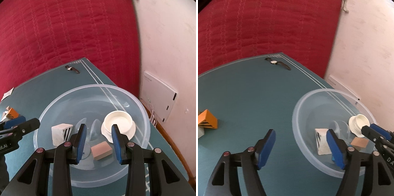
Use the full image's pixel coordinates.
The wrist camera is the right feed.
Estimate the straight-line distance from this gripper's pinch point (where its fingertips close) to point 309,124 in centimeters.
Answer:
6.9

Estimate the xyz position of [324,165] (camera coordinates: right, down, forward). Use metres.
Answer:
(0.039, 0.094, 0.100)

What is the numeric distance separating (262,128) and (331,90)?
199 mm

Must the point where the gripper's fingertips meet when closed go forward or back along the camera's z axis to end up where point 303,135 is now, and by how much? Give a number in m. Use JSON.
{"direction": "forward", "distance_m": 0.022}

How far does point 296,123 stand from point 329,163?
100mm

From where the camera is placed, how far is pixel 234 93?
0.780ft

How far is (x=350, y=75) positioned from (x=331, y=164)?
800mm

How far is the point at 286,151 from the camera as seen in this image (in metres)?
0.144

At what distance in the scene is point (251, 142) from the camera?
145mm

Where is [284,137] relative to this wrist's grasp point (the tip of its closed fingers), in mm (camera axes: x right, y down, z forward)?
(-30, 30, 37)

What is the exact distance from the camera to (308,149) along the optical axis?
12.0 cm

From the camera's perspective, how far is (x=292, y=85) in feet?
0.988

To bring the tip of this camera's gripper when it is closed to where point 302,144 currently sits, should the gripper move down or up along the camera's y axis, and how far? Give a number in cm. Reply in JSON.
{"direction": "down", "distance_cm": 2.4}

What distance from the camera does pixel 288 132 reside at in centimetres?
17.4

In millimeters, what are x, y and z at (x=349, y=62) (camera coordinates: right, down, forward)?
(472, -330, 684)

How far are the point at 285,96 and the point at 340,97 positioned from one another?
15.8cm

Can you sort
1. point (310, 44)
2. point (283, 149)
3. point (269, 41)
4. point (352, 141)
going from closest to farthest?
point (283, 149), point (352, 141), point (269, 41), point (310, 44)

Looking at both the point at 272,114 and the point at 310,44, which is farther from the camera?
the point at 310,44

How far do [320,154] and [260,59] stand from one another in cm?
50.8

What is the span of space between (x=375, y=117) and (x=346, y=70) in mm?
499

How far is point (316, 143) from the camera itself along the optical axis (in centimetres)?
16.2

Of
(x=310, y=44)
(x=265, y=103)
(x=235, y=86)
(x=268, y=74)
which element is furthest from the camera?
(x=310, y=44)

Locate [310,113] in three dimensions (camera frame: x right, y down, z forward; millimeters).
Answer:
(35, 36, 215)

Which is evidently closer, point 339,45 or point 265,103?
point 265,103

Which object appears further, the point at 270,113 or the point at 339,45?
the point at 339,45

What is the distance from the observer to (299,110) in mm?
176

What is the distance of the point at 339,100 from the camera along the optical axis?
0.837ft
